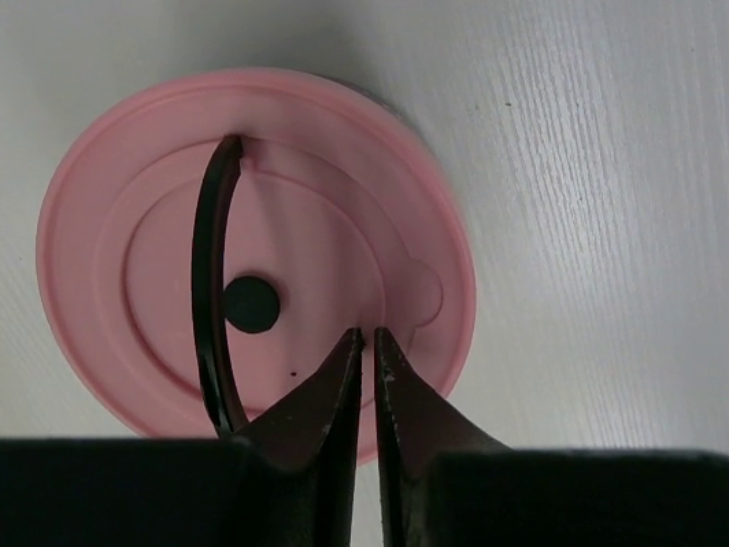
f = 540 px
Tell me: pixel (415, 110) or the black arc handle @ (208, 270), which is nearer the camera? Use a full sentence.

The nearer to the camera, of pixel (415, 110) and the black arc handle @ (208, 270), is the black arc handle @ (208, 270).

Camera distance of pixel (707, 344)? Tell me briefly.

Along the camera's viewing axis, pixel (707, 344) is 21.8 cm out.

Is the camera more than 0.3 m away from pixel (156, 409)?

no

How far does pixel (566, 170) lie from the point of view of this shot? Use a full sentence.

In this image, the depth of pixel (566, 170) is roughly 19.7 cm.

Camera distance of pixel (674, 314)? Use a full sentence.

Seen from the camera, pixel (674, 314) lies at a depth of 21.5 cm.

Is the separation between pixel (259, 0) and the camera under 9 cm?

no

